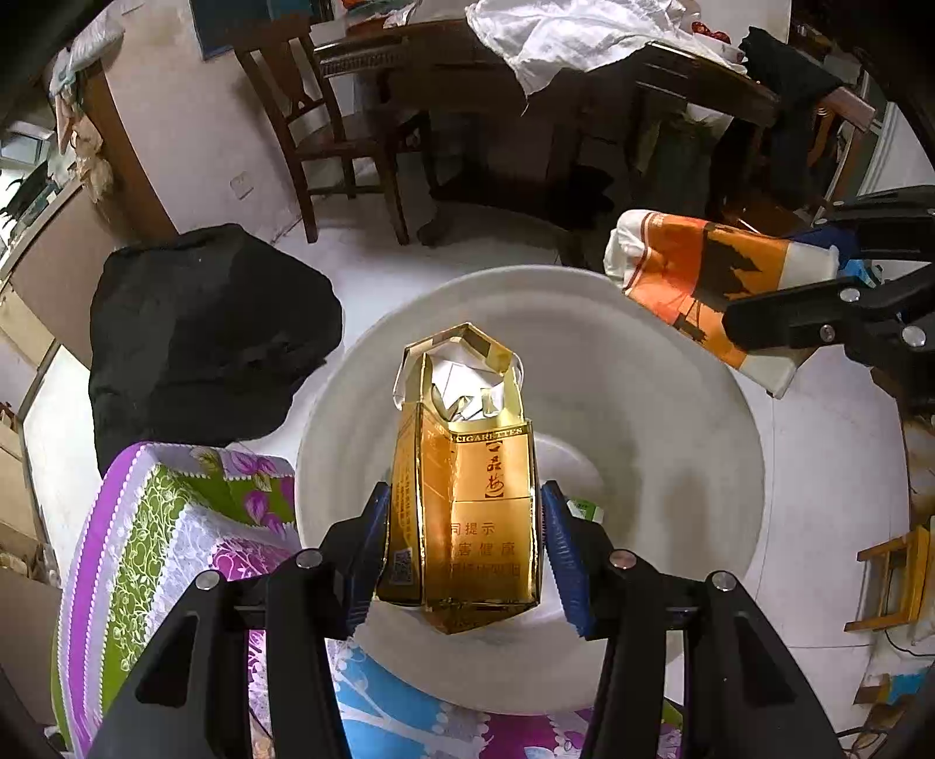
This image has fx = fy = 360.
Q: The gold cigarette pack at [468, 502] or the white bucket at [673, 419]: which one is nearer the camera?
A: The gold cigarette pack, it seems.
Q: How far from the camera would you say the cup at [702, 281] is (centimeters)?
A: That's 9.7 centimeters.
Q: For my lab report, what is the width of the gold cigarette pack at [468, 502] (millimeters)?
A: I'd put it at 45 millimeters.
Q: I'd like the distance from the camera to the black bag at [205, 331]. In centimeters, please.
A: That's 68.5 centimeters.
